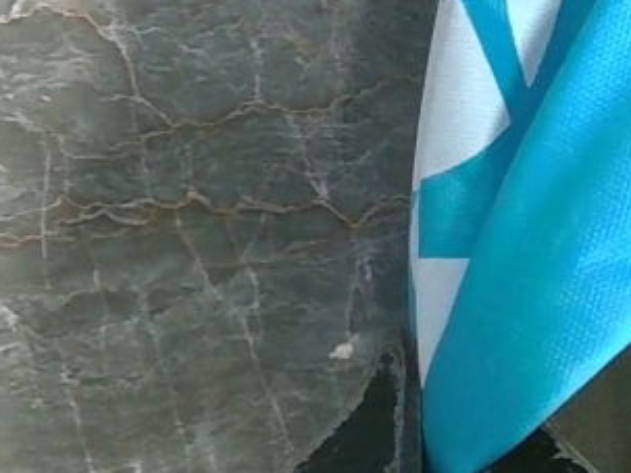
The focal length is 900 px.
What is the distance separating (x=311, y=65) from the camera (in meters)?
0.184

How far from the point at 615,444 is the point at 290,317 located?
0.274 ft

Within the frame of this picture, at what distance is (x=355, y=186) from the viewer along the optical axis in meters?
0.187

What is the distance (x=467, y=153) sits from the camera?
0.330 ft

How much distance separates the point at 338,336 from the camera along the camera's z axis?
0.609 feet

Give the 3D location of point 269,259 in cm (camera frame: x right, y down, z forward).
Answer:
(-0.8, 0.5, 18.1)

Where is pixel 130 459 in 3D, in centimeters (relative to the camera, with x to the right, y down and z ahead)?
(-3.3, 4.1, 17.1)

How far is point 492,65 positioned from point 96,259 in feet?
0.309

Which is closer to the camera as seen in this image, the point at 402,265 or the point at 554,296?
the point at 554,296

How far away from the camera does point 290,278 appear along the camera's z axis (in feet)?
0.598

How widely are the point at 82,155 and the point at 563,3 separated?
0.100 m

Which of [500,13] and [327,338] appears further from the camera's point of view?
[327,338]

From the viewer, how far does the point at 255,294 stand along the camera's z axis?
0.180 m

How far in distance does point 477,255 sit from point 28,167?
9.7cm

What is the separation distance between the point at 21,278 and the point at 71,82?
36 mm

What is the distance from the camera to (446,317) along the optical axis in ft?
0.330

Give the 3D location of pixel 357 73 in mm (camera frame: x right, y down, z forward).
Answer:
(9, -34, 188)

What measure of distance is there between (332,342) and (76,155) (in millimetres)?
60

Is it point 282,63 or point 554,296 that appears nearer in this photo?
point 554,296

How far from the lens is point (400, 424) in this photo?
10.2cm

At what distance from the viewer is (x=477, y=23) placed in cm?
10.0
